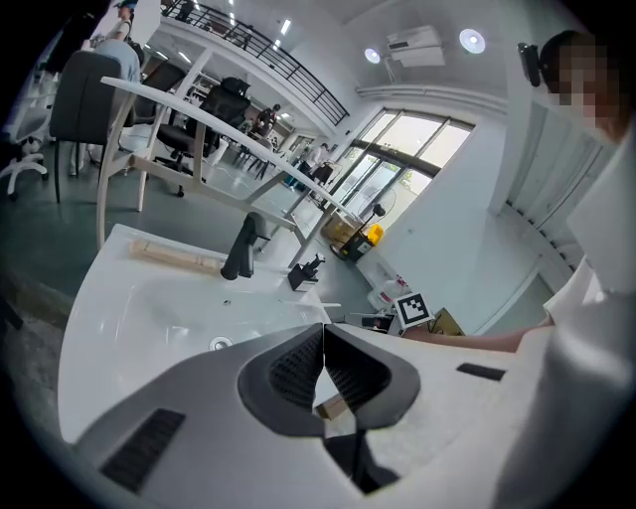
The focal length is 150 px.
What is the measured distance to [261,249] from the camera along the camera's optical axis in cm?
128.0

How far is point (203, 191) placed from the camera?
595 millimetres

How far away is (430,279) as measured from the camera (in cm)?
203.0

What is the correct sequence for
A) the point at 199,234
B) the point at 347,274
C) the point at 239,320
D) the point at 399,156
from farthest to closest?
the point at 399,156
the point at 347,274
the point at 199,234
the point at 239,320

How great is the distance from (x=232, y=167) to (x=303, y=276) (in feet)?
9.578

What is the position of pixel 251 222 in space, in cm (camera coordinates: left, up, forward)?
(13.0, 5.5, 27.2)

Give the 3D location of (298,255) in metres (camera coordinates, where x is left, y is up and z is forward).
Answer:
(0.125, -0.031, 0.890)

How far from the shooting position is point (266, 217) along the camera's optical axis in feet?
2.809

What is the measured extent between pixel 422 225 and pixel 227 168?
3.519 meters

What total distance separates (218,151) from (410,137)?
439.8 cm

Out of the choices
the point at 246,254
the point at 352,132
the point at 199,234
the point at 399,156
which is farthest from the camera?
the point at 352,132

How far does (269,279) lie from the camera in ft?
1.409

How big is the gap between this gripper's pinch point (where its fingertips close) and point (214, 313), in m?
0.319

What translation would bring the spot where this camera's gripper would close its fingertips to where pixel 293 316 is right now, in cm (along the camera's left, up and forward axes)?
(8.1, -13.3, 29.0)

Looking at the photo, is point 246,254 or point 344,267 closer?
point 246,254

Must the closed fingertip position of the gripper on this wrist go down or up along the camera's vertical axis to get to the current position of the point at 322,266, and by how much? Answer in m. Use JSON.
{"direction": "down", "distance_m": 0.160}

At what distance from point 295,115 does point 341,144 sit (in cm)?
195.8

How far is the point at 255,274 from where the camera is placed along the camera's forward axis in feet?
1.322

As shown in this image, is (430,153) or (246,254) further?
(430,153)

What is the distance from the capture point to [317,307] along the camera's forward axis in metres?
0.478

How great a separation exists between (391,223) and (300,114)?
4686mm

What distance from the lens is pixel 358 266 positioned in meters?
2.861

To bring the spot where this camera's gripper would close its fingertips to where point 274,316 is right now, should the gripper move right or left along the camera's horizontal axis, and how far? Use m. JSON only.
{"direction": "left", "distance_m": 0.127}

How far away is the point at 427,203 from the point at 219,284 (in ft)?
10.230

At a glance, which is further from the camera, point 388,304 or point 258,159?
point 258,159

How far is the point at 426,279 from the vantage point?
2.075 metres

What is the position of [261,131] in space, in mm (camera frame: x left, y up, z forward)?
(1344, 2783, 2827)
